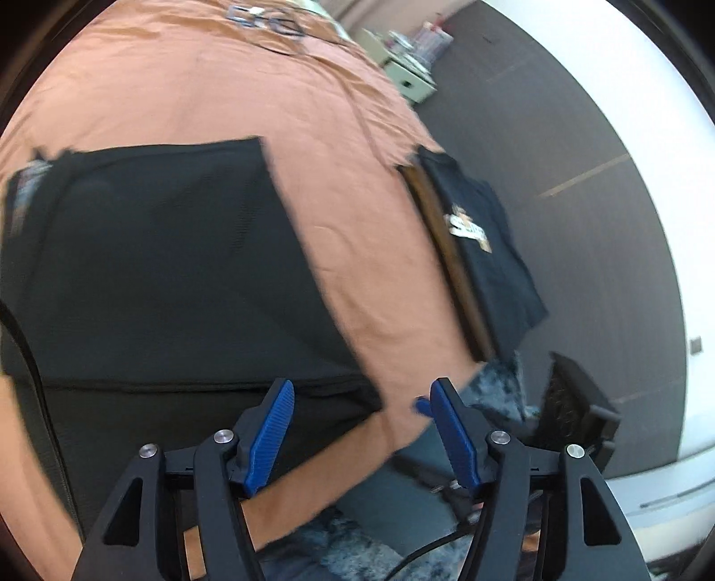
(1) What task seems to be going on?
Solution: Clothes seem to be getting folded.
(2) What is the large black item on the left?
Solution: It is a black garment laid out flat.
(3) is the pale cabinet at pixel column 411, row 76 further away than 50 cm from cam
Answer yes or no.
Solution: yes
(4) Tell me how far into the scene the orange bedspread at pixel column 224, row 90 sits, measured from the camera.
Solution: approx. 24.9 cm
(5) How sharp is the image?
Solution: Somewhat blurry, with motion blur
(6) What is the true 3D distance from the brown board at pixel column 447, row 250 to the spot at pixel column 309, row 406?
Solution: approx. 29.5 cm
